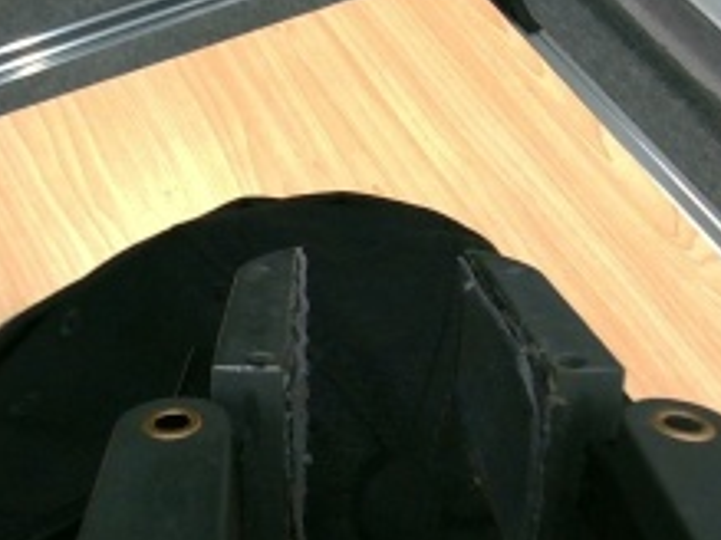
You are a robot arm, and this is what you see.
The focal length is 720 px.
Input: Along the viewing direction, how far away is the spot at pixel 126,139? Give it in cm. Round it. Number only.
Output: 47
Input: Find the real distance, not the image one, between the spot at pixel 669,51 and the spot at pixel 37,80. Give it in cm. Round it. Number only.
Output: 125
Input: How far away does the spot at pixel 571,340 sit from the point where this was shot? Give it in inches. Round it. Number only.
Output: 3
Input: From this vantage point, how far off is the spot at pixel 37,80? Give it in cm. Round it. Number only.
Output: 125
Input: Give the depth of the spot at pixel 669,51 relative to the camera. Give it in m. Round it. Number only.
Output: 1.51
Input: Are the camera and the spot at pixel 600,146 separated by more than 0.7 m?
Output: No
